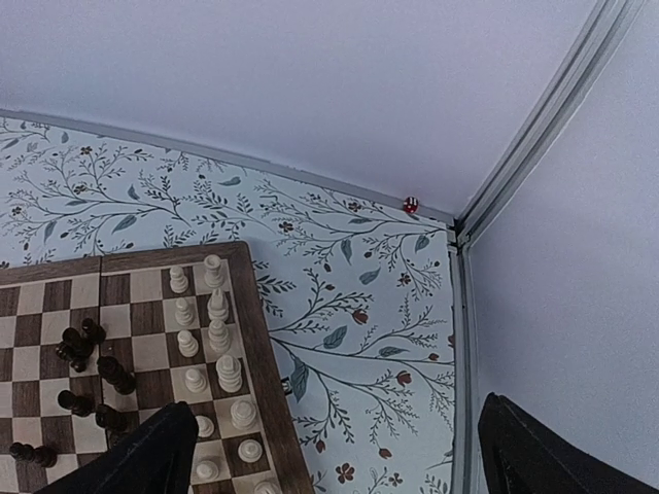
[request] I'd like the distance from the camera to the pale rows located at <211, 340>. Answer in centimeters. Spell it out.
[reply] twenty-six centimetres
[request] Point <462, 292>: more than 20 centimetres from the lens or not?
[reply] yes
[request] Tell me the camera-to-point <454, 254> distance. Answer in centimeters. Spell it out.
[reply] forty-three centimetres
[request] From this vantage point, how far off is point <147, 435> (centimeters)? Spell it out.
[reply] seven centimetres
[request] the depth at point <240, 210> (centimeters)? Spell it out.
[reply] thirty-eight centimetres
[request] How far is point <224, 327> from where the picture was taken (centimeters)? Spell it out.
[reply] twenty-seven centimetres
